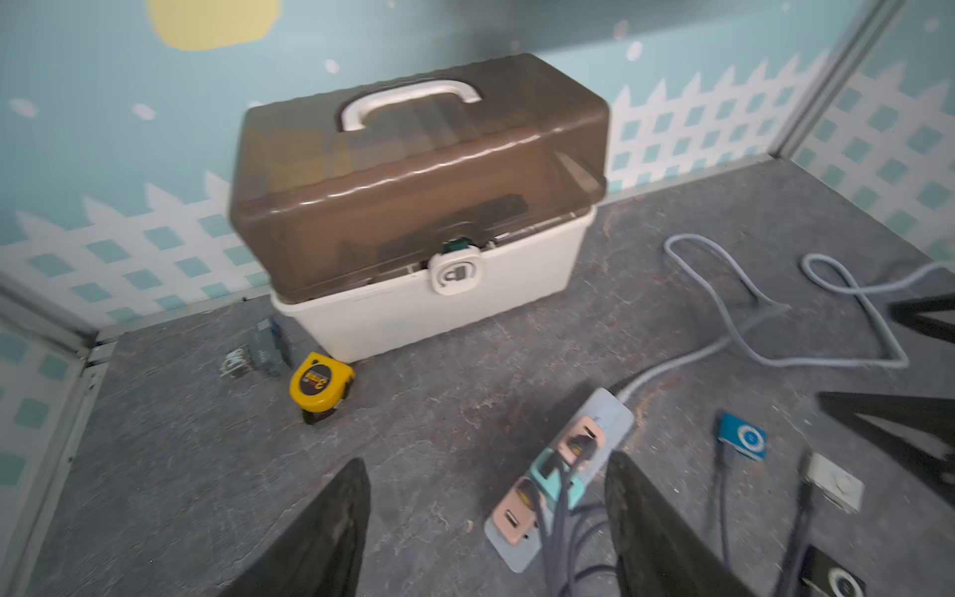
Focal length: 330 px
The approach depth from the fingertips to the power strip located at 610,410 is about 18.9 cm.
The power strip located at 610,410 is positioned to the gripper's right.
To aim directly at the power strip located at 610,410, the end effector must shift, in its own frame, down.
